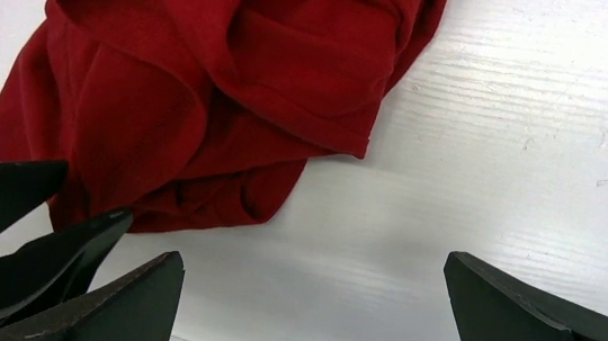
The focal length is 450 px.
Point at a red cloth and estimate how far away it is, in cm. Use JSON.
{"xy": [212, 52], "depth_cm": 17.5}
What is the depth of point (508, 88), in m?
0.227
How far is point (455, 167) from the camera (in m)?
0.235
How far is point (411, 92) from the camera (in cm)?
23.9
